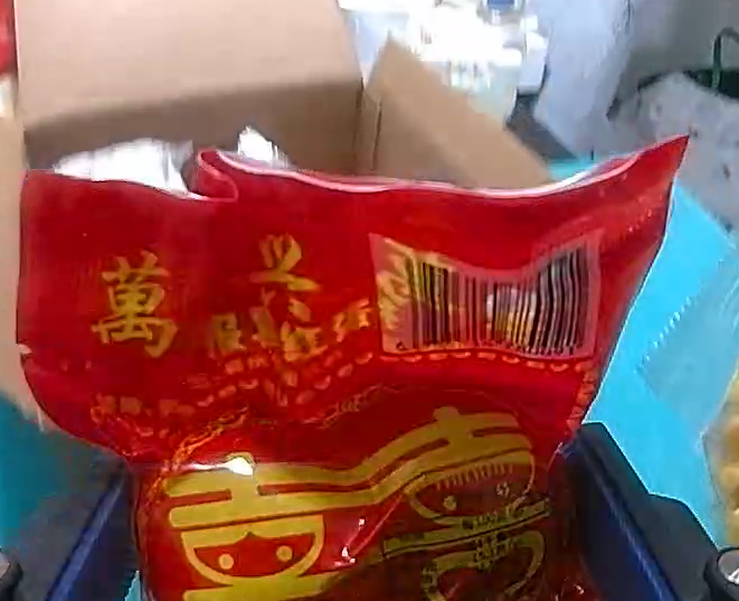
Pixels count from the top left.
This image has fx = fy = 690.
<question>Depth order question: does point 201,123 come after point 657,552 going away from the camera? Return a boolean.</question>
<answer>true</answer>
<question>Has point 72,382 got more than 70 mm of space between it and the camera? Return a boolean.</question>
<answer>true</answer>
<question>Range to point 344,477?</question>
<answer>Point 344,477 sits about 87 mm away.</answer>
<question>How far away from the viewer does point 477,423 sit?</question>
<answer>It's 92 mm away.</answer>
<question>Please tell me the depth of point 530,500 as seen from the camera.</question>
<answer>96 mm.</answer>
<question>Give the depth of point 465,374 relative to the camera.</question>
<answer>The depth is 88 mm.</answer>
